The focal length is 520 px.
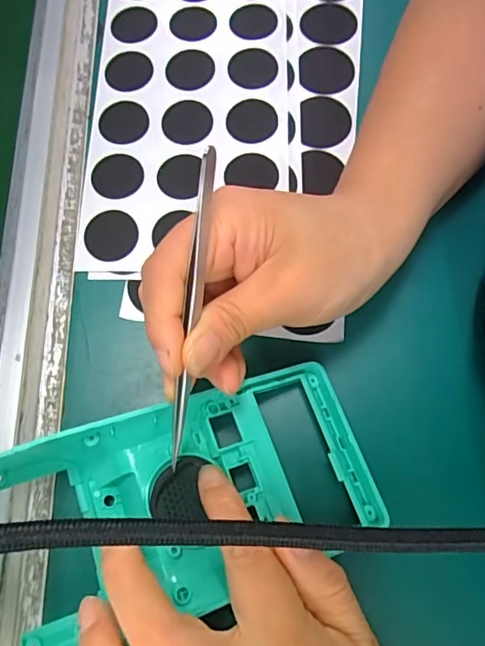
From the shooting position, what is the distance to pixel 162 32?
0.32 metres

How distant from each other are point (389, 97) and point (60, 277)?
191 mm

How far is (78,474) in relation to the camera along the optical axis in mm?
235

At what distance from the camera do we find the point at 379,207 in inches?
8.60

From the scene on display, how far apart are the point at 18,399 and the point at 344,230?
177mm

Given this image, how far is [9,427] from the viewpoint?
249 millimetres

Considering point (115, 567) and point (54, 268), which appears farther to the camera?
point (54, 268)

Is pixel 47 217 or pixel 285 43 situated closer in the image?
pixel 47 217

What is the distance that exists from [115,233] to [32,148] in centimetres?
8.7

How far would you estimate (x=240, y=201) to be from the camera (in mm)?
198

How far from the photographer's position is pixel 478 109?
9.58 inches

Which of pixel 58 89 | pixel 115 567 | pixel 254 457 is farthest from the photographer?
pixel 58 89

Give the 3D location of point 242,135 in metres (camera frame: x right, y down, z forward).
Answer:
(-0.001, -0.108, 0.297)

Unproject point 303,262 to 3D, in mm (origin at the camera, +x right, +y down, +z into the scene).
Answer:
(22, -23, 198)

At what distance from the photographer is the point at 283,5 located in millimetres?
329

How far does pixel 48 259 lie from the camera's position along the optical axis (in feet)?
0.91

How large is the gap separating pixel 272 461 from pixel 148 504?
56 mm

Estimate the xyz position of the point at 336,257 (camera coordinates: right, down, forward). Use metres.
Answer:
(0.035, -0.026, 0.202)

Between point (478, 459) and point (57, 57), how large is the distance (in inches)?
13.38

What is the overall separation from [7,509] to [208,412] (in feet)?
0.35

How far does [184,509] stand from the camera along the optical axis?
22.2 cm

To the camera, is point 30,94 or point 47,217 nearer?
point 47,217

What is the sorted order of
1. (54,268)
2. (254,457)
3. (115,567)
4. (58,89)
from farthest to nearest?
1. (58,89)
2. (54,268)
3. (254,457)
4. (115,567)
